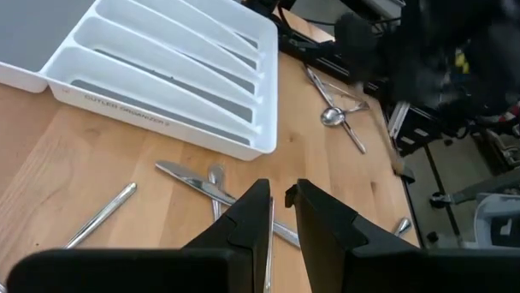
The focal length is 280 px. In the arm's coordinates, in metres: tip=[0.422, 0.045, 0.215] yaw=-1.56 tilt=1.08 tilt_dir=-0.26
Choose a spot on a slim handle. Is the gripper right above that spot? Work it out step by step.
Slim handle: pixel (97, 220)
Where the gripper would land: (169, 288)
Gap right in the picture ≈ -0.080 m
Gap up in the picture ≈ 0.050 m
Picture right, in the arm's axes = (cos(yaw), sin(yaw)) = (cos(-1.56), sin(-1.56)) = (0.011, -1.000)
Picture up, in the arm's axes = (-sin(yaw), cos(yaw)) = (1.000, 0.011)
Move = gap right * picture right + gap up * picture up = -0.080 * (0.011, -1.000) + 0.050 * (1.000, 0.011) = (0.049, 0.081) m
Target = tip + move = (0.422, 0.045) + (0.049, 0.081) = (0.471, 0.126) m
Distance to move = sqrt(0.049^2 + 0.081^2) = 0.095 m
Lined up (within 0.02 m)? 0.095 >= 0.02, so no
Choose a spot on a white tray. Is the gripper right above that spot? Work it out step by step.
White tray: pixel (153, 54)
Where the gripper would land: (169, 288)
Gap right in the picture ≈ -0.085 m
Gap up in the picture ≈ 0.268 m
Picture right, in the arm's axes = (cos(yaw), sin(yaw)) = (cos(-1.56), sin(-1.56)) = (0.011, -1.000)
Picture up, in the arm's axes = (-sin(yaw), cos(yaw)) = (1.000, 0.011)
Move = gap right * picture right + gap up * picture up = -0.085 * (0.011, -1.000) + 0.268 * (1.000, 0.011) = (0.267, 0.088) m
Target = tip + move = (0.422, 0.045) + (0.267, 0.088) = (0.689, 0.133) m
Distance to move = sqrt(0.267^2 + 0.088^2) = 0.281 m
Lined up (within 0.02 m)? 0.281 >= 0.02, so no
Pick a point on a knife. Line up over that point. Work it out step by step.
Knife: pixel (172, 168)
Where the gripper would land: (169, 288)
Gap right in the picture ≈ -0.024 m
Gap up in the picture ≈ 0.122 m
Picture right, in the arm's axes = (cos(yaw), sin(yaw)) = (cos(-1.56), sin(-1.56)) = (0.011, -1.000)
Picture up, in the arm's axes = (-sin(yaw), cos(yaw)) = (1.000, 0.011)
Move = gap right * picture right + gap up * picture up = -0.024 * (0.011, -1.000) + 0.122 * (1.000, 0.011) = (0.122, 0.025) m
Target = tip + move = (0.422, 0.045) + (0.122, 0.025) = (0.544, 0.070) m
Distance to move = sqrt(0.122^2 + 0.025^2) = 0.125 m
Lined up before the move (within 0.02 m)? 0.125 >= 0.02, so no
